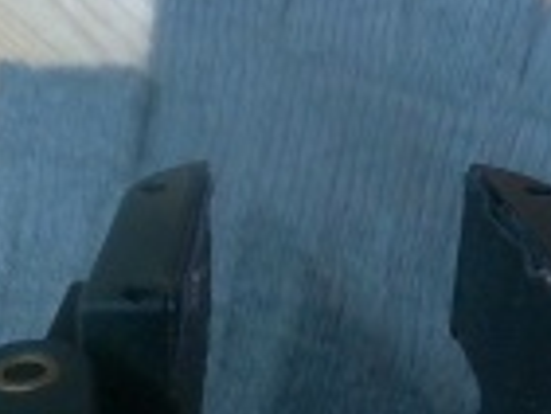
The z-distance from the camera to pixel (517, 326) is 82 millimeters.
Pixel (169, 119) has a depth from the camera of 151 millimeters.
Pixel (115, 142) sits 147 millimeters from the camera.
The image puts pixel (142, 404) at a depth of 74 millimeters.
